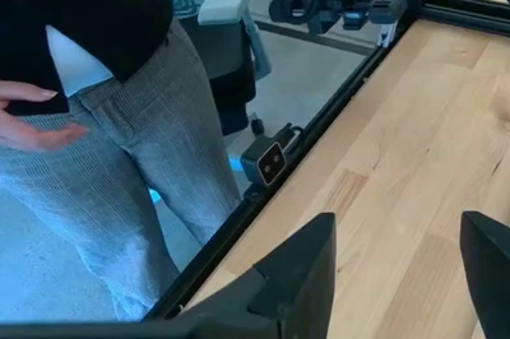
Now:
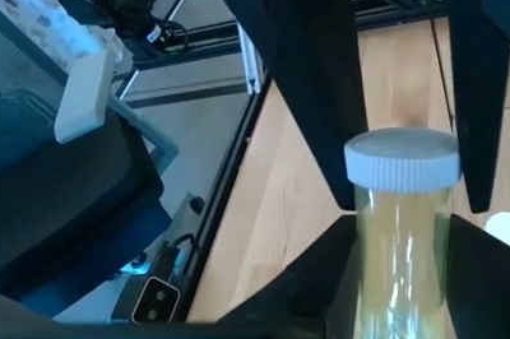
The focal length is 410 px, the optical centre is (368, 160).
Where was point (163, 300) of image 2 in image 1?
[276, 162]
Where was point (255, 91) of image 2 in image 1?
[383, 44]
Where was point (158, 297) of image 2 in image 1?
[274, 159]
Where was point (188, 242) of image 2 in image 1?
[298, 133]
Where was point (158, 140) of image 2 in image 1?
[260, 55]
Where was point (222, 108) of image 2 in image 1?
[309, 54]
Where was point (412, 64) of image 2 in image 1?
out of view
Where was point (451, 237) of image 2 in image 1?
on the gripper
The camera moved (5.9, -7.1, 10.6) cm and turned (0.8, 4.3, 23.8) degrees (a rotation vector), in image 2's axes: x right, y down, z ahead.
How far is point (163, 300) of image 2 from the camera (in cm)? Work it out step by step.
Match in image 1: (276, 162)
Lens distortion: small
With the camera's turn undone = (276, 162) rotated by (-0.8, -4.3, -23.8) degrees = (254, 212)
Shift in x = 254 − 163 = 91 px
Pixels from centre = 254 − 368 = -114 px
Depth = (focal length × move right − pixels from centre × move ahead) / shift = (410 × 5.9 − (-114) × 10.6) / 91 = (2419 − (-1208.4)) / 91 = 3627.4 / 91 = 39.9 cm
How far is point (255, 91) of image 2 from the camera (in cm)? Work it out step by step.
Match in image 1: (383, 44)
Lens distortion: small
With the camera's turn undone = (383, 44) rotated by (-0.8, -4.3, -23.8) degrees = (306, 60)
Shift in x = 306 − 255 = 51 px
Pixels from centre = 306 − 368 = -62 px
Depth = (focal length × move right − pixels from centre × move ahead) / shift = (410 × 5.9 − (-62) × 10.6) / 51 = (2419 − (-657.2)) / 51 = 3076.2 / 51 = 60.3 cm
